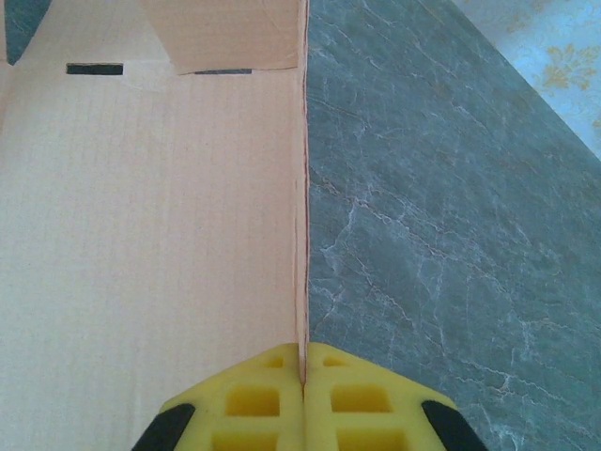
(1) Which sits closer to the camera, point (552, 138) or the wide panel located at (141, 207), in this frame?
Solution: the wide panel located at (141, 207)
